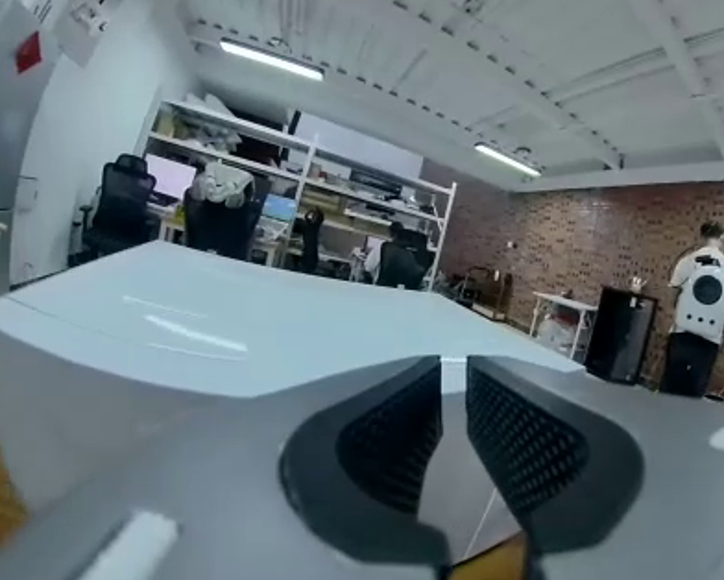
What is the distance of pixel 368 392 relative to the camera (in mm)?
87

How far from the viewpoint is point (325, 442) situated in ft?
0.226

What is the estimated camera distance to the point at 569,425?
5.8 centimetres

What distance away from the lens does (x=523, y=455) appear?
0.075 metres

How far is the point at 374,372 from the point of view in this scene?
97 millimetres

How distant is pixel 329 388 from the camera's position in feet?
0.296

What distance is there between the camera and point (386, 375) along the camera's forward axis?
3.74 inches

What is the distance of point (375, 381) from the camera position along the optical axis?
0.092 meters
